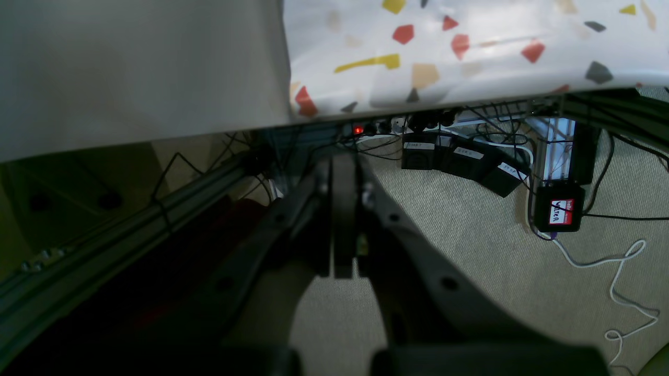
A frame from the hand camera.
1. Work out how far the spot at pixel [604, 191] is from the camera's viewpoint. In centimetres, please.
Estimated at 80.2 cm.
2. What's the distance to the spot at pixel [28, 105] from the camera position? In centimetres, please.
Depth: 19.9 cm.
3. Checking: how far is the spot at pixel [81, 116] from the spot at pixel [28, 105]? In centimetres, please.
The distance is about 5.0 cm.
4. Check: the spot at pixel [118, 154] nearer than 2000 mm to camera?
Yes.
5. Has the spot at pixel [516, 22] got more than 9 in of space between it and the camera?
No.
